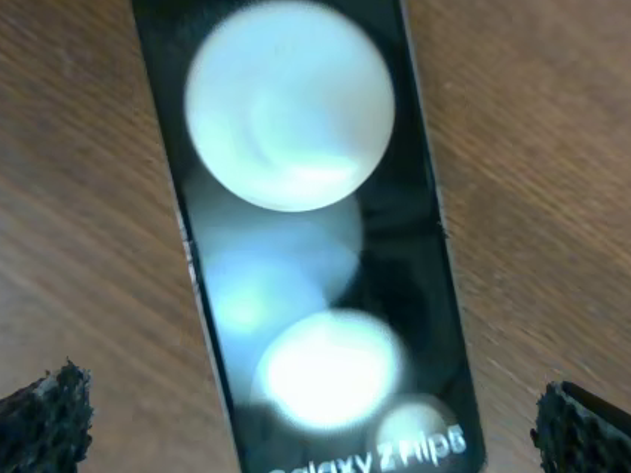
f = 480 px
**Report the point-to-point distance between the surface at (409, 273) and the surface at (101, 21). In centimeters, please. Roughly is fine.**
12

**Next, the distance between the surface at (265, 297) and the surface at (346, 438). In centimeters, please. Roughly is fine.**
5

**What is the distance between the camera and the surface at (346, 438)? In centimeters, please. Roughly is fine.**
15

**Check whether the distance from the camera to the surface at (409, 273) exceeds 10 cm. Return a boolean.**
True

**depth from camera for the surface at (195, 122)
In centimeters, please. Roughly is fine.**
14

